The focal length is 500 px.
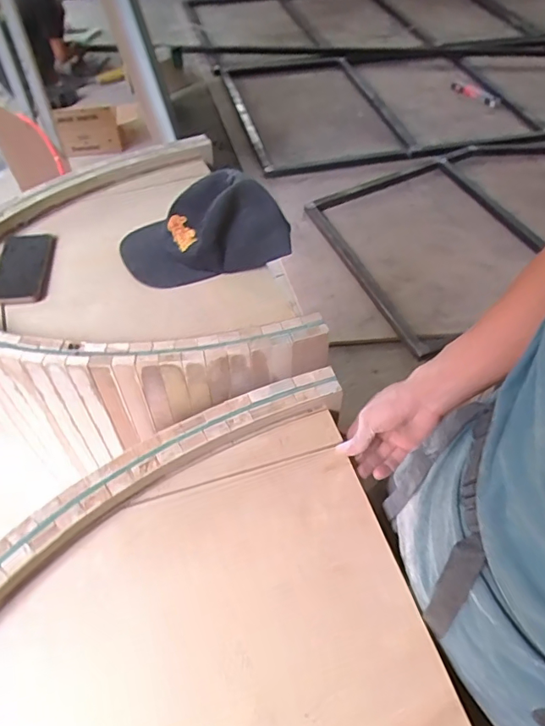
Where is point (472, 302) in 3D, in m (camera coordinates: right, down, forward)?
(0.865, -0.261, 2.162)

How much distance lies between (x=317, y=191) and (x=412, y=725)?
2.484m

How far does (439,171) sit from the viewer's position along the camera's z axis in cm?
259.0

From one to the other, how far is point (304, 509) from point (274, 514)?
0.112 feet

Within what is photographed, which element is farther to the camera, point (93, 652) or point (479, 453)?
point (93, 652)

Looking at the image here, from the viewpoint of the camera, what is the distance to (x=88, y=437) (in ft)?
2.720

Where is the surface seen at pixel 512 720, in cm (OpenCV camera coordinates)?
(20.4, 30.3, 42.4)

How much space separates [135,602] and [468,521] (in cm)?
33.9

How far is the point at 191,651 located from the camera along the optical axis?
1.576 feet

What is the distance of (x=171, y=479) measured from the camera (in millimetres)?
593

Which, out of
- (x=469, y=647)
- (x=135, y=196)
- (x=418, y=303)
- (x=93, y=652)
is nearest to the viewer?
(x=469, y=647)

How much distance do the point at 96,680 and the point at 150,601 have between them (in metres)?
0.080

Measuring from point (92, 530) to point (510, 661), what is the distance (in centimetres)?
42.4

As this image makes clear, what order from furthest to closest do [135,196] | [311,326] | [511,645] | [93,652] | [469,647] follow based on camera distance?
[135,196] → [311,326] → [93,652] → [469,647] → [511,645]

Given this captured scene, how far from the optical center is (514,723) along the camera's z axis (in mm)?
425

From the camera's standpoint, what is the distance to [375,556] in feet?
1.747

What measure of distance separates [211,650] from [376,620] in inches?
6.39

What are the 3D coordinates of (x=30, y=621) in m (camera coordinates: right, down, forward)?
(-0.246, 0.263, 0.509)

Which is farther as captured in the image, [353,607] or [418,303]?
[418,303]

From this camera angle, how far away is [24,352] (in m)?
0.699

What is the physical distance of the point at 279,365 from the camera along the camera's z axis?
0.724 meters

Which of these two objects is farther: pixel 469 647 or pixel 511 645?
pixel 469 647

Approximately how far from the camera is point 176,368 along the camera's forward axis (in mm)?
685
